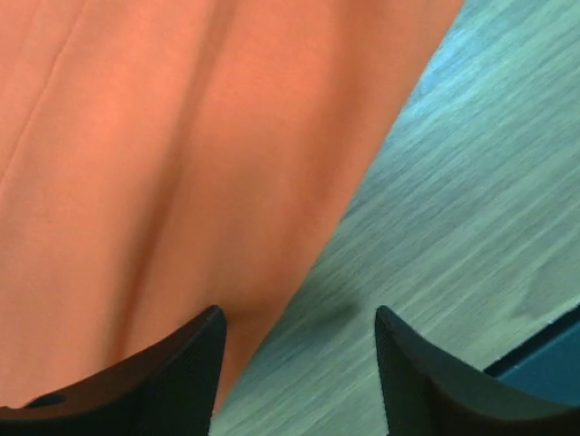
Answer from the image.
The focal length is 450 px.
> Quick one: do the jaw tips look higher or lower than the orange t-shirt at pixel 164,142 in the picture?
Lower
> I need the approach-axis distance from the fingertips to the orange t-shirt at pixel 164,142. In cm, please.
2.3 cm
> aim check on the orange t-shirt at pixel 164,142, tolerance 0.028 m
No
